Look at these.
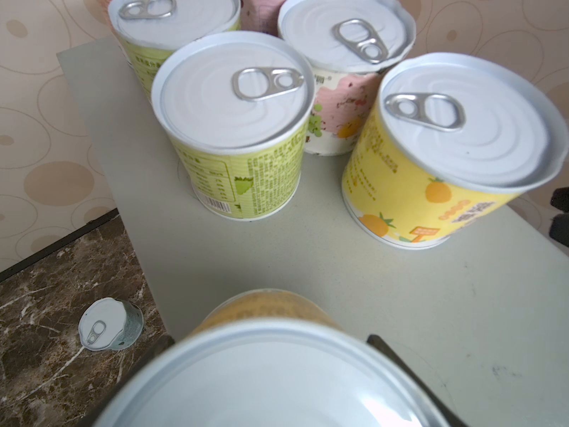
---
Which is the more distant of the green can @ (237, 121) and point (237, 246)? point (237, 246)
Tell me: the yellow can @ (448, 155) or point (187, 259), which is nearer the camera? yellow can @ (448, 155)
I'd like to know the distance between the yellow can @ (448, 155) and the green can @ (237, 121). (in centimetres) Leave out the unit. 8.7
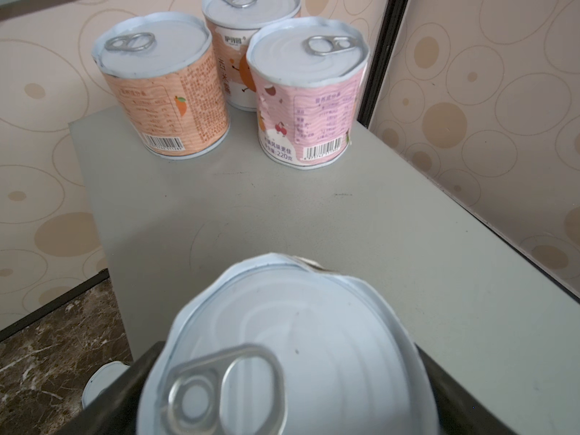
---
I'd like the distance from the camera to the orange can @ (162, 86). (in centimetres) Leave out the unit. 14.3
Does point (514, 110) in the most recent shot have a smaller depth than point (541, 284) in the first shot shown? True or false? False
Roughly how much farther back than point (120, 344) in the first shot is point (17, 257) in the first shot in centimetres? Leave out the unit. 8.9
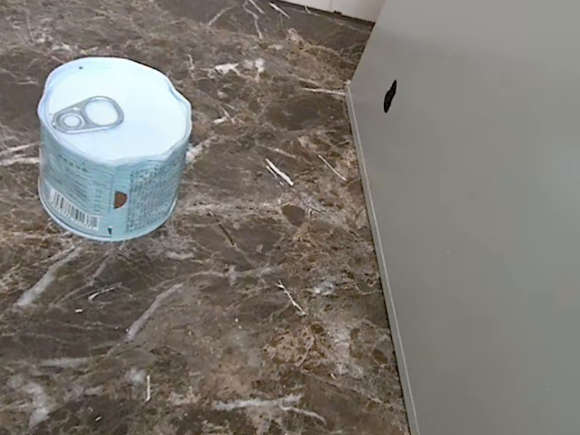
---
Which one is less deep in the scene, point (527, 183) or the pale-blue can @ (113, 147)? point (527, 183)
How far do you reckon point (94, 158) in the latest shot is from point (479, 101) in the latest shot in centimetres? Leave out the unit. 19.6
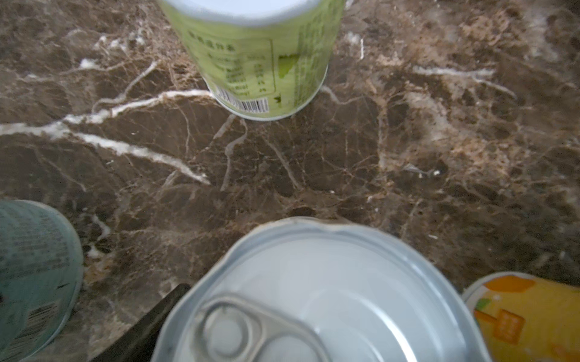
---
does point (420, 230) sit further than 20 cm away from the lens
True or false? False
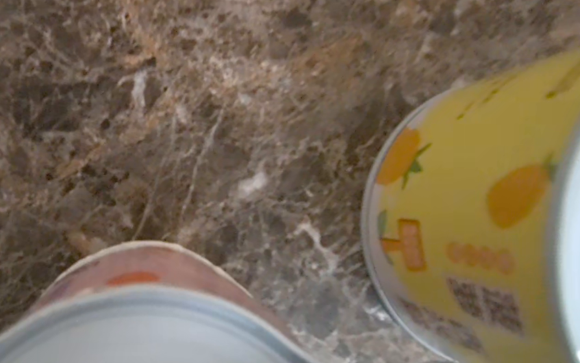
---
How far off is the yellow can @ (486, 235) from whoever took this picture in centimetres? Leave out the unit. 9.7
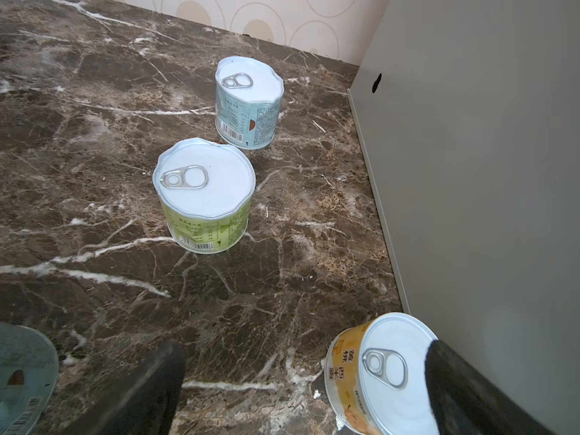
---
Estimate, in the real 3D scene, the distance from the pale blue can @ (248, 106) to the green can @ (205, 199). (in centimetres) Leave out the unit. 11.9
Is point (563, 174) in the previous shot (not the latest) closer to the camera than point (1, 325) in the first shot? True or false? True
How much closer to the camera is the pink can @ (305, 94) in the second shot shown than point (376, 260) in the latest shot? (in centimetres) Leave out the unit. 13.4
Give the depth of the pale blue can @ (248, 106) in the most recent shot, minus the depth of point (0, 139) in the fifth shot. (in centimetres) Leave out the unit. 14.4
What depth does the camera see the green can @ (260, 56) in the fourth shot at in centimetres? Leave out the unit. 6.9
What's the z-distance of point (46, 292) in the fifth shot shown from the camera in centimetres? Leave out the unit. 11.3
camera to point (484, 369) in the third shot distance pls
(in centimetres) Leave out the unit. 27.9
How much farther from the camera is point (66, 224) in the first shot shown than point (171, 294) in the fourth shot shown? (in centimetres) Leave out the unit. 41.0
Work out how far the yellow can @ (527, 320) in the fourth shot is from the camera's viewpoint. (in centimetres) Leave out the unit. 7.7
